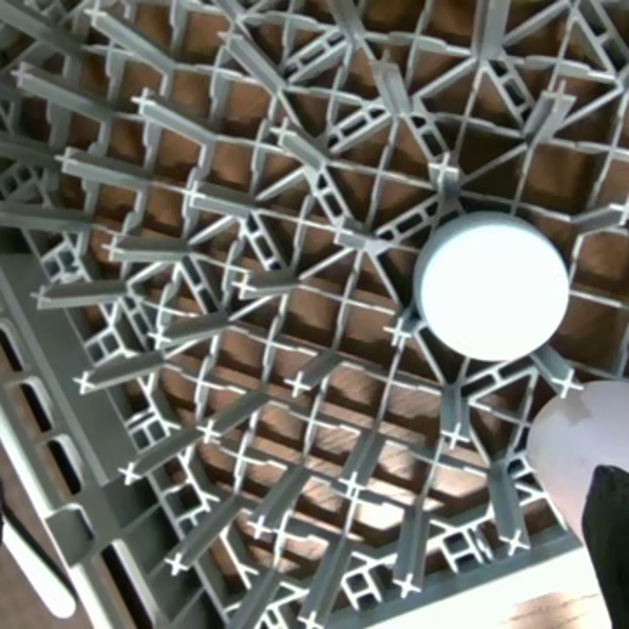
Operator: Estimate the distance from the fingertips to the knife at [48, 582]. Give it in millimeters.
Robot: 410
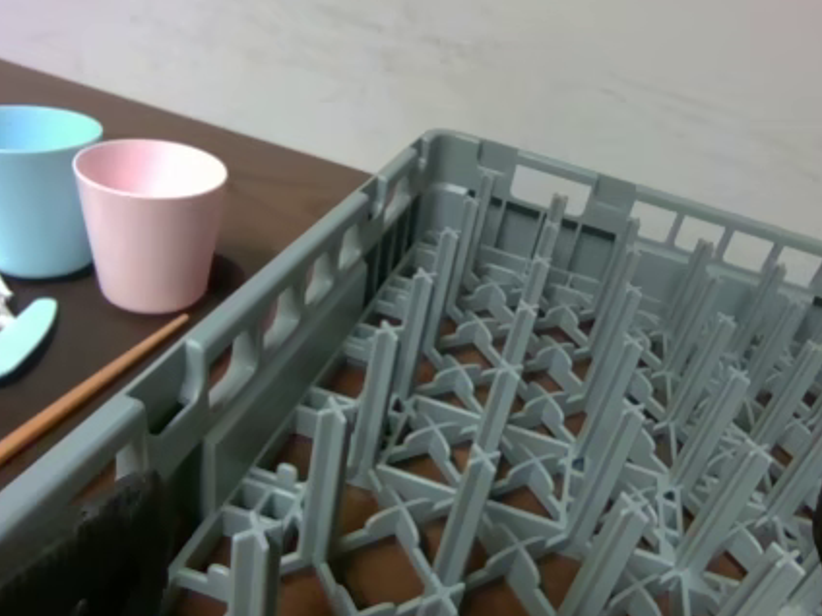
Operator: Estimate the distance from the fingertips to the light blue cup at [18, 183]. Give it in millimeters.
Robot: 353
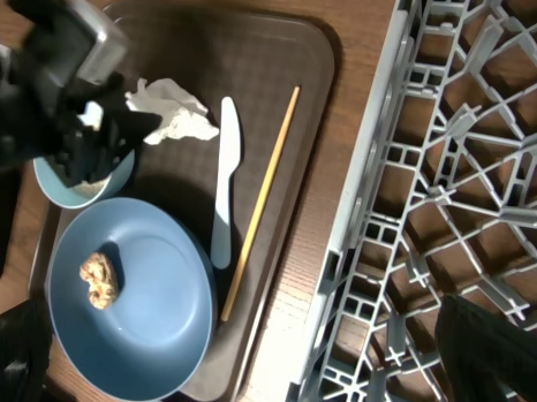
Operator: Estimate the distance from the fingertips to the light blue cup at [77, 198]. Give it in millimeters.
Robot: 372
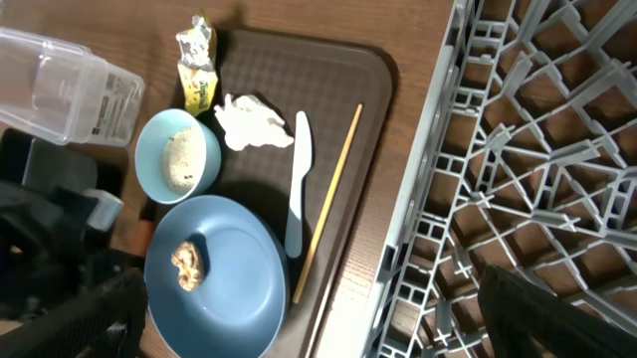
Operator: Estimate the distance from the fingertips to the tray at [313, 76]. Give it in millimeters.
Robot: 331
